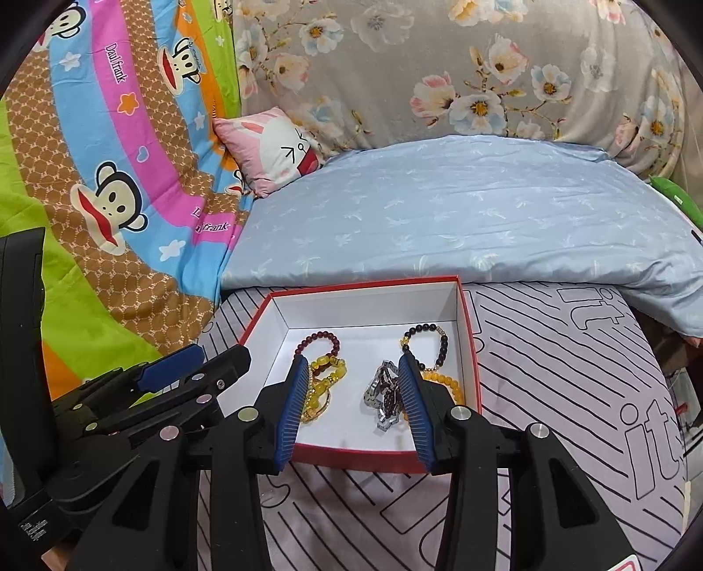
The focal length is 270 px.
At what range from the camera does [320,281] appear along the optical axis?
40.3 centimetres

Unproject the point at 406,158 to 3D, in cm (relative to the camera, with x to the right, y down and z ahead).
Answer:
(17.8, -45.6, 81.5)

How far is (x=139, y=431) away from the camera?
6.4 cm

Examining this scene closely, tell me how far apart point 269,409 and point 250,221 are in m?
0.676

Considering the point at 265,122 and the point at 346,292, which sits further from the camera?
the point at 265,122

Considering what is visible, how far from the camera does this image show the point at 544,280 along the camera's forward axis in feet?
0.990

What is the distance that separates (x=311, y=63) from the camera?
0.739 metres

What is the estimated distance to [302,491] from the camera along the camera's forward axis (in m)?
0.191

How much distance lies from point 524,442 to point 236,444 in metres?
0.084

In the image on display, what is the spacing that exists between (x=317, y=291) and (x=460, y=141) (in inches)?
34.59

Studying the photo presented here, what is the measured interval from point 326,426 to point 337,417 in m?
0.014

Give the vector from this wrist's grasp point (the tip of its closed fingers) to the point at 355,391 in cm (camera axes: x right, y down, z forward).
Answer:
(0.1, 6.1, 13.7)

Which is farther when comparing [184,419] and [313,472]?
[313,472]

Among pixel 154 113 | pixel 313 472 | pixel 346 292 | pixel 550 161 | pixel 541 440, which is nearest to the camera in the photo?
pixel 541 440

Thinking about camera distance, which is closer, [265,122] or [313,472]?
[313,472]

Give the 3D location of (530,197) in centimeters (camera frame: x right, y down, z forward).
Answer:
(36.4, -20.1, 44.8)

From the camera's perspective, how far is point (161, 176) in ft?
1.626

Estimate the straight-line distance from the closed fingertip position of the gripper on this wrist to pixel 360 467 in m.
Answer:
0.117

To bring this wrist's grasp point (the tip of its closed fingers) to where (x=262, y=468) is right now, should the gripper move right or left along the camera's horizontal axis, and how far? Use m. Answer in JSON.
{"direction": "left", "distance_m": 0.027}

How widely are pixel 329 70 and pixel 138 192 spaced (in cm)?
79.0

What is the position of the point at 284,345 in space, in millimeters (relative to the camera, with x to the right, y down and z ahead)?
(-90, 65, 343)

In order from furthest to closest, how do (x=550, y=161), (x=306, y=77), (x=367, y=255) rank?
(x=306, y=77), (x=550, y=161), (x=367, y=255)

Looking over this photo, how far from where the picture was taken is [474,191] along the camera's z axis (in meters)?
0.508

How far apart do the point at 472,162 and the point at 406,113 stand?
36.7 cm

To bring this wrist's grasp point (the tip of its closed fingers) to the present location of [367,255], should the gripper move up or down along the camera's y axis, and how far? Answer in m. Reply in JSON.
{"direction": "up", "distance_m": 0.096}

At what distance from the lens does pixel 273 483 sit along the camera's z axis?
7.89 inches

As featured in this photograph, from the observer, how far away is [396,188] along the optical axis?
0.608 meters
